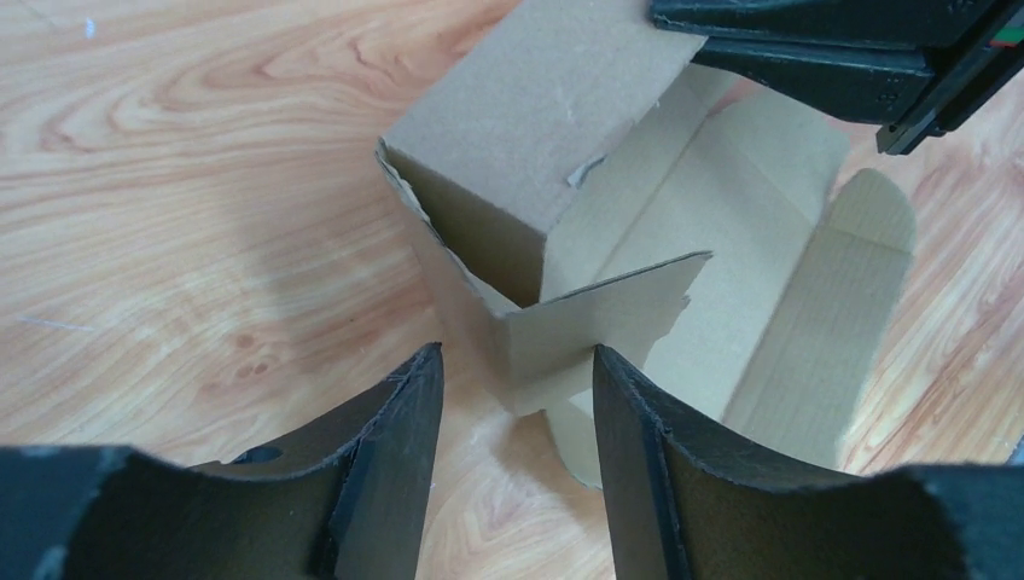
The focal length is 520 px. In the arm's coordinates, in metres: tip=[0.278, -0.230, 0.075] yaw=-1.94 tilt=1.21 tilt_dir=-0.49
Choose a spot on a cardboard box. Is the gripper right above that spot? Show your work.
Cardboard box: at (570, 175)
Going straight down, the gripper lands at: (516, 355)
Error right in the image ≈ -0.003 m
Error up in the image ≈ 0.033 m
Image right, in the arm's axes = (cos(yaw), sin(yaw)) = (cos(-1.94), sin(-1.94)) = (-0.361, -0.933)
Image up, in the arm's axes = (-sin(yaw), cos(yaw)) = (0.933, -0.361)
Move = error right × image right + error up × image up = -0.003 × (-0.361, -0.933) + 0.033 × (0.933, -0.361) = (0.032, -0.009) m
Target = tip + move = (0.278, -0.230) + (0.032, -0.009) = (0.310, -0.239) m
Distance to move = √(0.032² + (-0.009)²) = 0.033 m
Lined up (within 0.02 m)? 0.033 ≥ 0.02, so no
